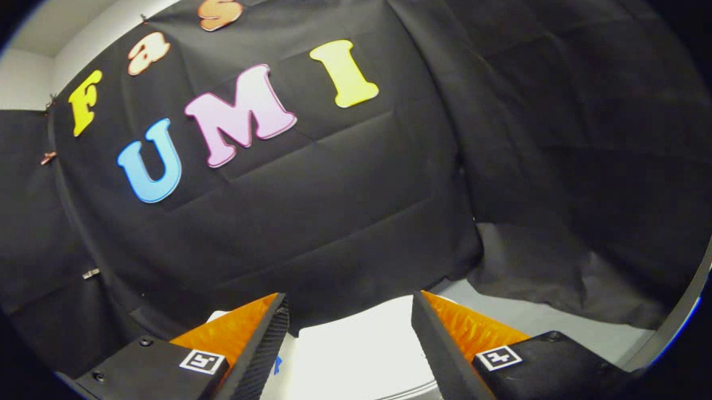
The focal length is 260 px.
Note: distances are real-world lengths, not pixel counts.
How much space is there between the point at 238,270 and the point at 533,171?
3.546 ft

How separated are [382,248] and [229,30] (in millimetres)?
1184

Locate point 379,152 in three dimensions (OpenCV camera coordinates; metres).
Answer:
(0.079, -0.181, 0.862)

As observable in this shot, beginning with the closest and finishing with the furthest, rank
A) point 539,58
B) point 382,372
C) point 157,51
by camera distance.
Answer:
point 382,372, point 539,58, point 157,51

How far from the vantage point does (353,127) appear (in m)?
0.837

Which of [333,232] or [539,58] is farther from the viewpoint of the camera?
[333,232]

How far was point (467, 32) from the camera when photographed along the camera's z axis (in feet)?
2.087

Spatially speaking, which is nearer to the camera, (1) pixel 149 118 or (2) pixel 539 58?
(2) pixel 539 58

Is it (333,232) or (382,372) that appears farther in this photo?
(333,232)

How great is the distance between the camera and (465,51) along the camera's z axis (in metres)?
0.691

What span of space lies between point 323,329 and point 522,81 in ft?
3.188

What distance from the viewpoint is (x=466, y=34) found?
64.2 cm

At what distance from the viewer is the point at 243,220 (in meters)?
0.835

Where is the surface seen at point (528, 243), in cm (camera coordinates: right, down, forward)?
(64.1, 18.9, 81.4)

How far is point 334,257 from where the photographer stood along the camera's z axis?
2.961 ft

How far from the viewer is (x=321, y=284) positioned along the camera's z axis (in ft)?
3.019

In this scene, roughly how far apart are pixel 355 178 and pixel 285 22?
0.784m

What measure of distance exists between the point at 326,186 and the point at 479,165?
55.7cm

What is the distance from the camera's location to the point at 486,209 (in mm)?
947

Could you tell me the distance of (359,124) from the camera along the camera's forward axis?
0.839m

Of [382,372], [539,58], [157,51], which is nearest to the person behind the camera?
[382,372]

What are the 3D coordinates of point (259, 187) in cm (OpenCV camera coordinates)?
(-31.8, -4.7, 82.4)

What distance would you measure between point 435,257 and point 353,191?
0.462m
